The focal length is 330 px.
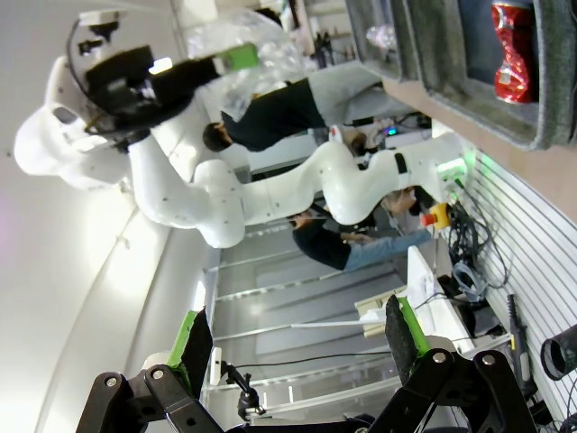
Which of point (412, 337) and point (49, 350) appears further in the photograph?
point (49, 350)

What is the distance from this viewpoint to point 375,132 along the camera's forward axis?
2633mm

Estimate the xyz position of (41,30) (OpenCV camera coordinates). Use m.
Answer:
(-1.906, -1.522, 1.694)

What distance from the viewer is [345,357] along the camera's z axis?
10.613ft

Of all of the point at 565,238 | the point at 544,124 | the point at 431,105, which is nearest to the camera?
the point at 544,124

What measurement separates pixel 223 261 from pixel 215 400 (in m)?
2.110

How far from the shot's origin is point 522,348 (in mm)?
610

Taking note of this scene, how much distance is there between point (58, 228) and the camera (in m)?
1.785

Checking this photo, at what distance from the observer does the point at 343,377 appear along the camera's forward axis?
3055mm

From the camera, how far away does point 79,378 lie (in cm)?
159.0

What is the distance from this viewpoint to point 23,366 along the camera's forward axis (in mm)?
1214

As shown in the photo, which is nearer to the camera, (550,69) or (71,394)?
(550,69)

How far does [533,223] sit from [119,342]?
246.7 cm

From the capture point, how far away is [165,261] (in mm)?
3124

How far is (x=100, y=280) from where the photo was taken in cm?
209.9

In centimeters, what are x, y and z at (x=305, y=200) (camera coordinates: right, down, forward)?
(5.1, -6.6, 86.6)

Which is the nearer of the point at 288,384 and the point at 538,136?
the point at 538,136

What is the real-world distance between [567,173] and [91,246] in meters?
2.512

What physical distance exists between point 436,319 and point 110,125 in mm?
1033

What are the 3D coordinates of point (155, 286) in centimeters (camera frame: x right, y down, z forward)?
(-118.9, 55.3, 281.8)

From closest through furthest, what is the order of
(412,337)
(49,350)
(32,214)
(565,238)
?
(412,337)
(565,238)
(49,350)
(32,214)

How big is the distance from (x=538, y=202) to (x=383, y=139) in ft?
7.301

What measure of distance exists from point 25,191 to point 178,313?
194.5 centimetres
